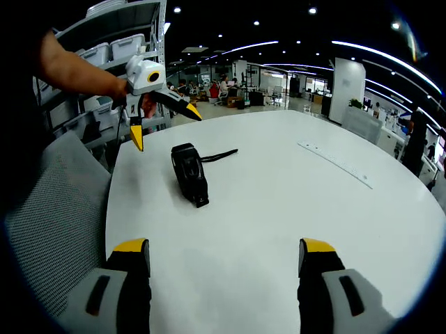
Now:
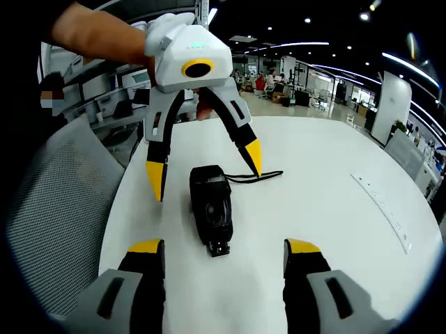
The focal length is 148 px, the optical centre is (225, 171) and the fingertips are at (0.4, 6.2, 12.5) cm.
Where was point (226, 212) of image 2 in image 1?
[200, 169]
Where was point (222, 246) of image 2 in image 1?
[203, 196]
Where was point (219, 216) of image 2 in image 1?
[195, 169]
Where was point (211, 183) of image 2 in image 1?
[187, 150]
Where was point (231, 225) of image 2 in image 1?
[205, 180]
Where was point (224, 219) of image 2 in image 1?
[199, 173]
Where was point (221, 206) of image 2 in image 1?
[196, 163]
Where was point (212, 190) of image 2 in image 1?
[187, 155]
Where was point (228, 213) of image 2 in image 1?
[201, 171]
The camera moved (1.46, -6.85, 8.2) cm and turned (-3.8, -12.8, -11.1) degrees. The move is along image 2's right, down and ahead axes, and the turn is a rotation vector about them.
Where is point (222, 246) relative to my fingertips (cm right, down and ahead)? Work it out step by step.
Same point in image 1: (203, 196)
Lens distortion: too large to triangulate
Depth by eye ≈ 16.5 cm
Right of the camera ≈ -0.3 cm
Down from the camera ≈ 9.2 cm
From the fingertips = (right, down, depth) − fingertips = (-0.3, 9.2, 16.5) − (0.4, 6.2, 12.5) = (-0.7, 3.0, 4.0) cm
Between the fingers? no
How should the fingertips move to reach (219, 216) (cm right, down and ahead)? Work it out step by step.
Same point in image 1: (195, 169)
Lens distortion: small
With the camera's turn undone = (195, 169) rotated by (3.8, 12.8, 11.1) degrees = (230, 157)
Disparity in y = 157 − 216 = -59 px
Pixels from centre = 157 − 171 = -14 px
Depth = (focal length × move down − pixels from centre × move ahead) ÷ disparity = (148 × (-6.85) − (-14) × 8.2) ÷ (-59) = (-1013.8 − (-114.8)) ÷ (-59) = -899 ÷ (-59) = 15.2 cm
Right of the camera ≈ -0.6 cm
Down from the camera ≈ 4.8 cm
From the fingertips = (right, down, depth) − fingertips = (-0.6, 4.8, 15.2) − (0.4, 6.2, 12.5) = (-1.0, -1.4, 2.7) cm
Between the fingers? no
